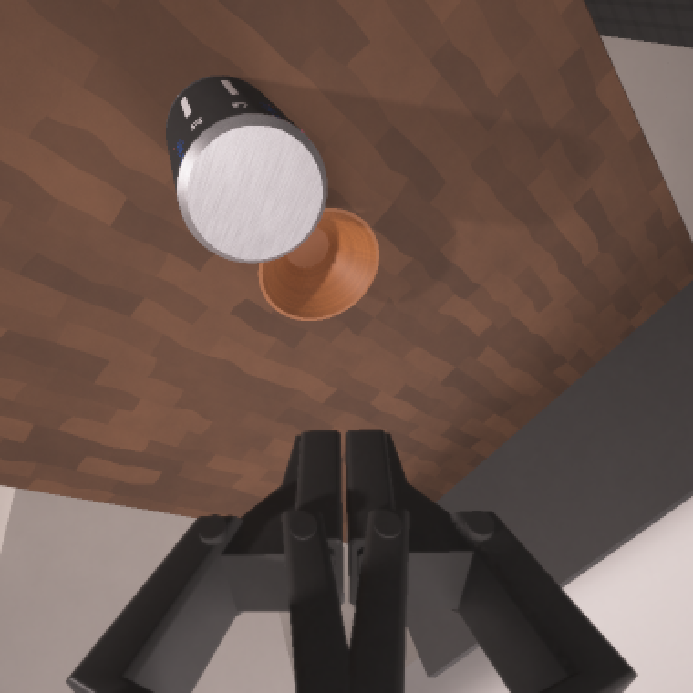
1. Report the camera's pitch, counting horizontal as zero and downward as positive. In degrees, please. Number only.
46
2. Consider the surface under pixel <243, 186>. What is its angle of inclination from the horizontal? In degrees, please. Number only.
0
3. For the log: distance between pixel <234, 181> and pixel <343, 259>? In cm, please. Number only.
16.7
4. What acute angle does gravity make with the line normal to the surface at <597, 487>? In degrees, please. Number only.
90
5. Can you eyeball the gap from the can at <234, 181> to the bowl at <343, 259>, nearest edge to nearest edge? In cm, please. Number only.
1.8
